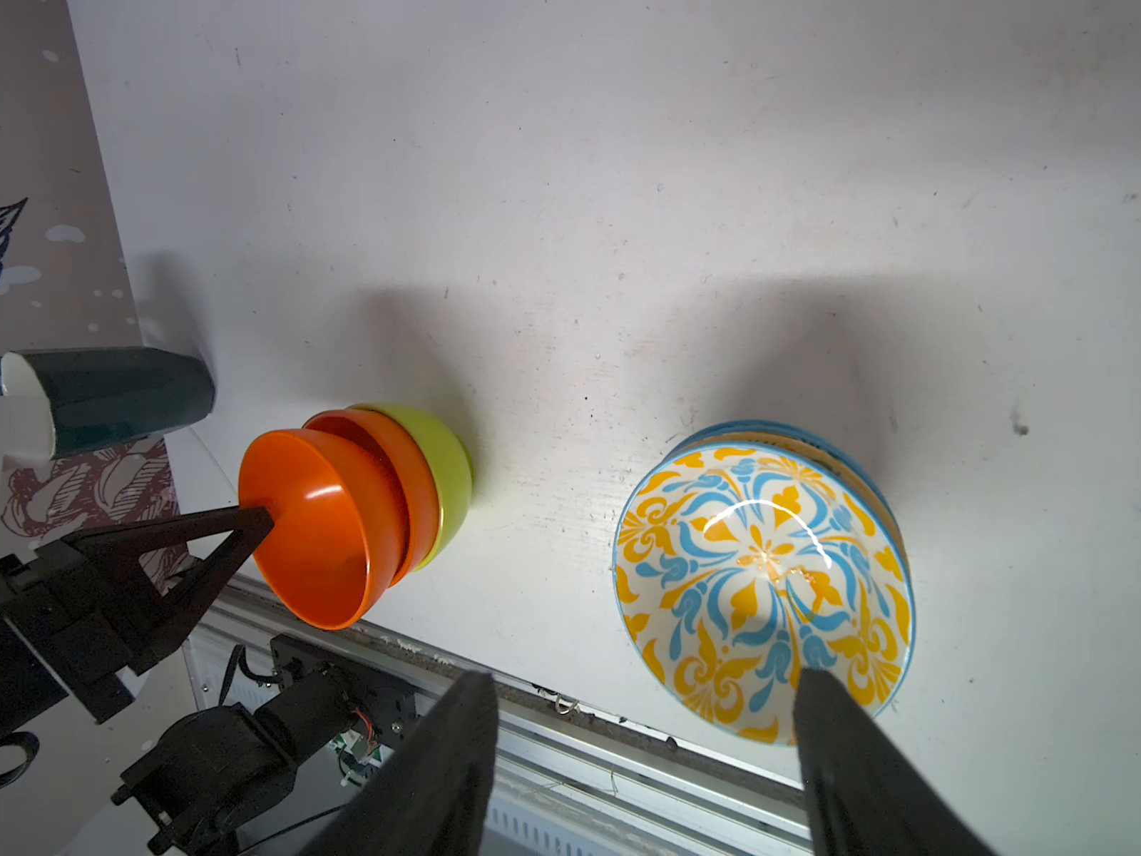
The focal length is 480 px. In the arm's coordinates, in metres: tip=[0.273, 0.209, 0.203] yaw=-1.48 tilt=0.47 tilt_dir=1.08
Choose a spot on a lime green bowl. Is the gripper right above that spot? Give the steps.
Lime green bowl: pixel (451, 475)
Spot straight below the gripper: (766, 478)
Gap right in the picture: about -0.203 m
Gap up in the picture: about -0.028 m
Picture right, in the arm's axes = (cos(yaw), sin(yaw)) = (cos(-1.48), sin(-1.48)) = (0.091, -0.996)
Picture up, in the arm's axes = (-sin(yaw), cos(yaw)) = (0.996, 0.091)
Move = gap right * picture right + gap up * picture up = -0.203 * (0.091, -0.996) + (-0.028) * (0.996, 0.091) = (-0.046, 0.200) m
New position = tip + move = (0.273, 0.209) + (-0.046, 0.200) = (0.227, 0.409) m
Distance to move = sqrt((-0.046)^2 + 0.200^2) = 0.205 m
Lined up (within 0.02 m)? 0.205 >= 0.02, so no
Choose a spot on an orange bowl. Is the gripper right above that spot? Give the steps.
Orange bowl: pixel (409, 489)
Spot straight below the gripper: (766, 478)
Gap right in the picture: about -0.200 m
Gap up in the picture: about -0.026 m
Picture right, in the arm's axes = (cos(yaw), sin(yaw)) = (cos(-1.48), sin(-1.48)) = (0.091, -0.996)
Picture up, in the arm's axes = (-sin(yaw), cos(yaw)) = (0.996, 0.091)
Move = gap right * picture right + gap up * picture up = -0.200 * (0.091, -0.996) + (-0.026) * (0.996, 0.091) = (-0.044, 0.197) m
New position = tip + move = (0.273, 0.209) + (-0.044, 0.197) = (0.229, 0.406) m
Distance to move = sqrt((-0.044)^2 + 0.197^2) = 0.202 m
Lined up (within 0.02 m)? 0.202 >= 0.02, so no
